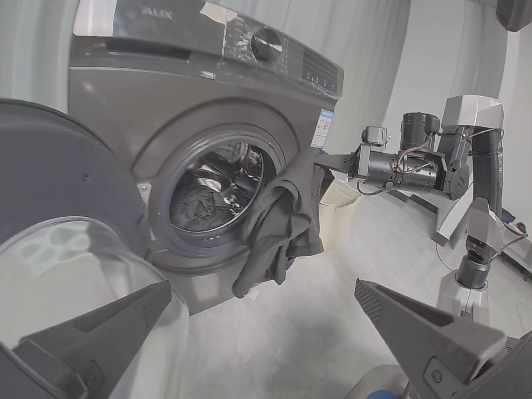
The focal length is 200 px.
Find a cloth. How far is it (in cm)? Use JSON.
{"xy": [280, 228], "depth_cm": 33.0}
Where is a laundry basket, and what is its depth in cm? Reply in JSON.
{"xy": [340, 214], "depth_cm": 96.5}
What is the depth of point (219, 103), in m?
0.336
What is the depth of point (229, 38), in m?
0.274
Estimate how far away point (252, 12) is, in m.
0.740
